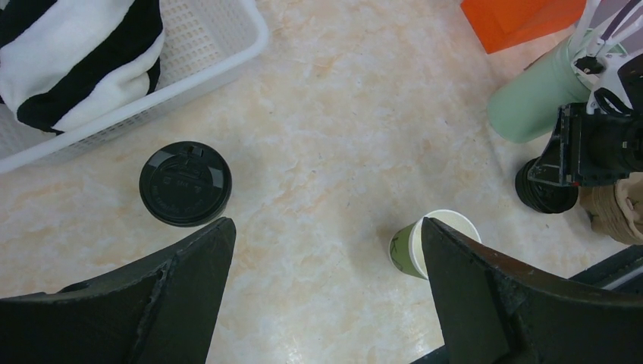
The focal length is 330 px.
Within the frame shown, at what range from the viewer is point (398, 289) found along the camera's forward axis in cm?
46.2

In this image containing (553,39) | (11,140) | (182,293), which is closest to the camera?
(182,293)

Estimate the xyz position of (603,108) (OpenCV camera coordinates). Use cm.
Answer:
(31.1, -8.3, 36.4)

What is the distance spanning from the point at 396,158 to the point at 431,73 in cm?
17.5

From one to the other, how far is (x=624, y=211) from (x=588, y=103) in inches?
8.31

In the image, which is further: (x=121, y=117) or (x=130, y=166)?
(x=130, y=166)

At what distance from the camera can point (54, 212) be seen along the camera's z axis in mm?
404

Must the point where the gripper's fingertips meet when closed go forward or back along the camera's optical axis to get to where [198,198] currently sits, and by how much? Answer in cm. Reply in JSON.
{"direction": "forward", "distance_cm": 17.9}

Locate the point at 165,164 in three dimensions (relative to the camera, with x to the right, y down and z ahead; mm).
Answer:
(-163, -18, 329)

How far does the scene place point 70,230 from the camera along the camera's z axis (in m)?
0.403

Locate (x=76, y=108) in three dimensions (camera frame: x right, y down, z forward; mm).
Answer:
(-252, -74, 327)

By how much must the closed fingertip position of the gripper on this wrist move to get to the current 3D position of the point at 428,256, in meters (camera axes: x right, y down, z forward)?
(0.043, 0.012, -0.010)

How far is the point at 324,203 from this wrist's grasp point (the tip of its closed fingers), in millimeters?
323

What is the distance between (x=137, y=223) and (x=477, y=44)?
0.631m

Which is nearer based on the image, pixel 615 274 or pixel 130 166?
pixel 130 166

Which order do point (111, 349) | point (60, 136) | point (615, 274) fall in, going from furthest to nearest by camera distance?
point (615, 274), point (60, 136), point (111, 349)

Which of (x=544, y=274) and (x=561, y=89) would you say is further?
(x=561, y=89)

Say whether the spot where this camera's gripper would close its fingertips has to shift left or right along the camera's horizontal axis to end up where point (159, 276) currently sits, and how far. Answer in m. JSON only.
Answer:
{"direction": "left", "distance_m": 0.043}

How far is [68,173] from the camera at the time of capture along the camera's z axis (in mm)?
418

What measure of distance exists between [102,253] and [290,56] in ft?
1.254

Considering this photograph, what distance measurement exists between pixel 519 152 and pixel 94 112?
613 mm

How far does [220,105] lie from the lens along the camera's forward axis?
478 mm

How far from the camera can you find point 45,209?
1.324 feet

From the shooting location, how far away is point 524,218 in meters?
0.528

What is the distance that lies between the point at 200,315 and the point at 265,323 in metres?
0.341

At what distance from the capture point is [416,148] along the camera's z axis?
1.713 feet

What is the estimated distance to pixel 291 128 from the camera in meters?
0.491
